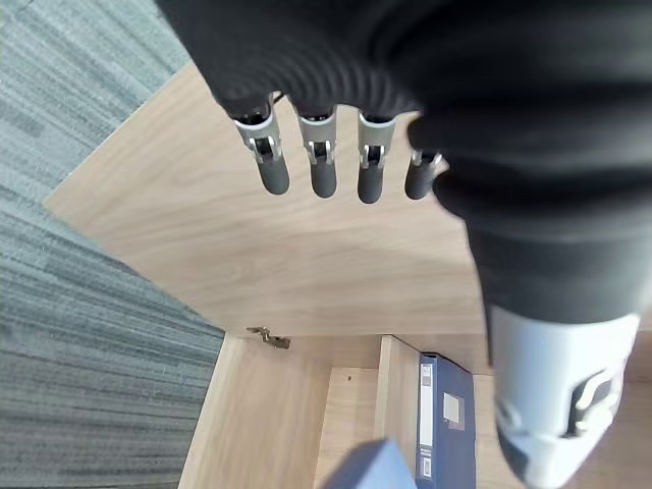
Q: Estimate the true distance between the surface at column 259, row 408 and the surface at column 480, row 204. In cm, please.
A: 69.1
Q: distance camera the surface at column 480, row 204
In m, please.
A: 0.061
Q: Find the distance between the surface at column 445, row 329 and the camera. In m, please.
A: 0.417
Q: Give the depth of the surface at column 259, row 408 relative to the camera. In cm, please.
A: 65.4
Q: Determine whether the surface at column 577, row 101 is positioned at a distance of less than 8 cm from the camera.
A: yep
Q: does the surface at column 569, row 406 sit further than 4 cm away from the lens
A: yep
